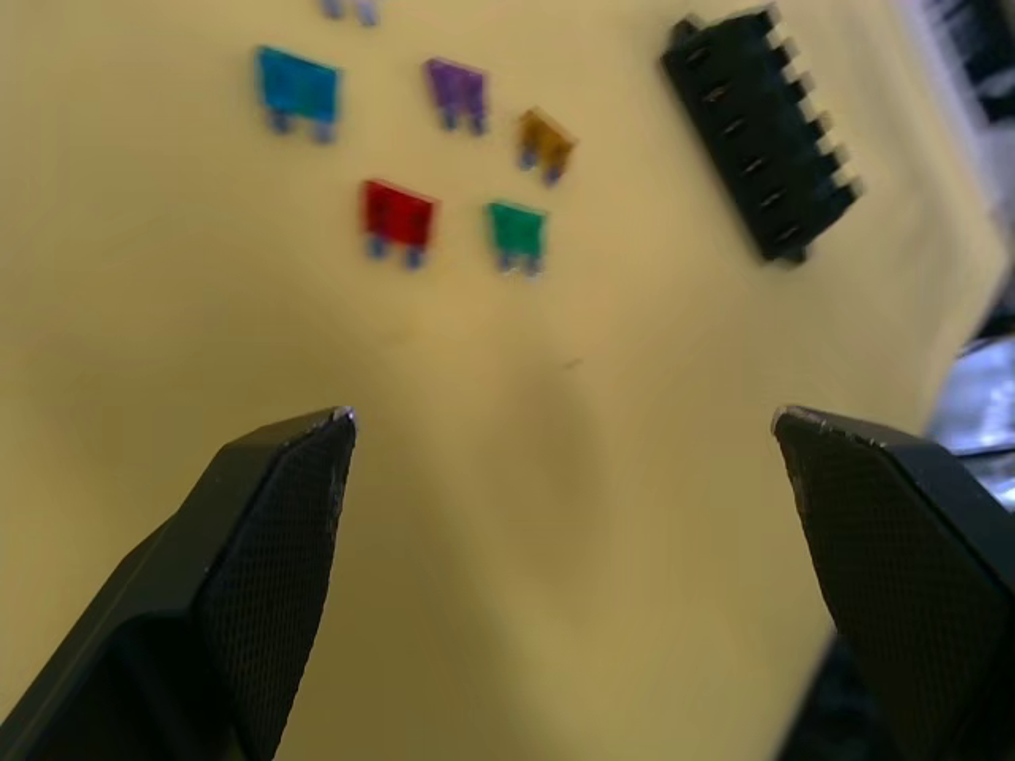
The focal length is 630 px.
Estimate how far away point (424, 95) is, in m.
0.184
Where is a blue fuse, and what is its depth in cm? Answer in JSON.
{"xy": [297, 87], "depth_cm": 15.4}
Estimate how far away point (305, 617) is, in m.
0.079
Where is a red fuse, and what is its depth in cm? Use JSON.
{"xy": [397, 214], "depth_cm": 16.0}
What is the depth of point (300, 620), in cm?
7.8
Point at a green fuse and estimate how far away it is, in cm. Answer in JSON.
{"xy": [516, 222], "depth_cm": 18.5}
